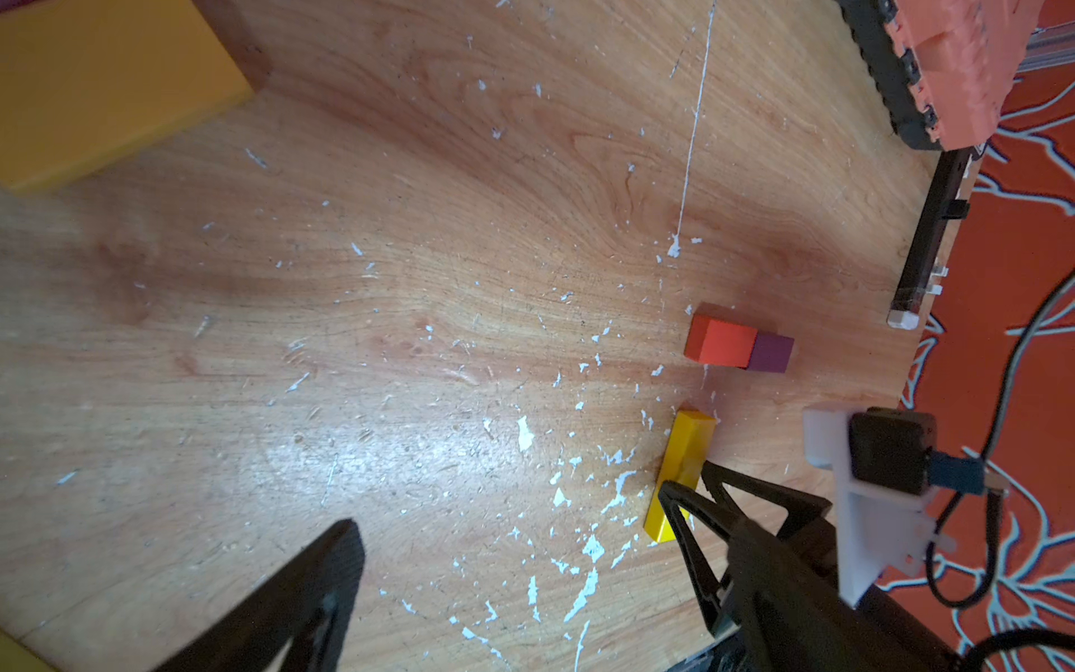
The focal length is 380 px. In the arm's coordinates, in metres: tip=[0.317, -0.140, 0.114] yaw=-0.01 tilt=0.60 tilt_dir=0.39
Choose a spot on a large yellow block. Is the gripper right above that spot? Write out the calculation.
Large yellow block: at (105, 87)
Where the gripper would land: (432, 397)
Gap right in the image ≈ -0.080 m
Gap up in the image ≈ 0.104 m
Image right, in the arm's axes = (cos(yaw), sin(yaw)) = (cos(-0.01), sin(-0.01)) = (1.000, -0.010)
Image up, in the arm's axes = (-sin(yaw), cos(yaw)) = (0.010, 1.000)
Move = gap right × image right + gap up × image up = -0.080 × (1.000, -0.010) + 0.104 × (0.010, 1.000) = (-0.079, 0.105) m
New position = tip + move = (0.317, -0.140) + (-0.079, 0.105) = (0.238, -0.035) m
Distance to move = √((-0.079)² + 0.105²) = 0.131 m
Lined up (within 0.02 m)? 0.131 ≥ 0.02, so no
